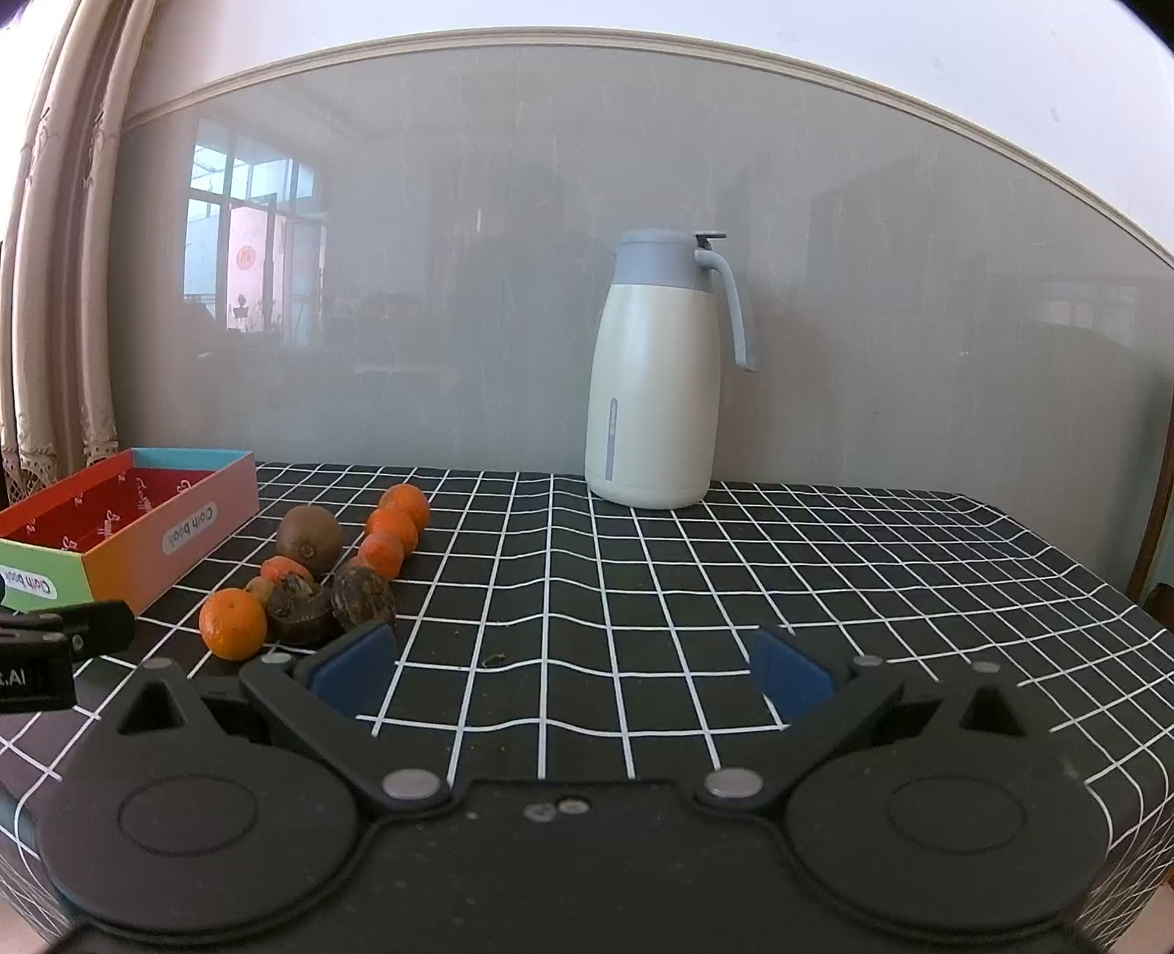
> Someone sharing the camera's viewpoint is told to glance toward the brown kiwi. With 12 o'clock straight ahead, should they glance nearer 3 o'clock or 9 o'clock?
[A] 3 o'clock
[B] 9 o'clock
B
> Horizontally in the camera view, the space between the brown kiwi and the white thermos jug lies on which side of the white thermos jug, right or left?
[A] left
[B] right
A
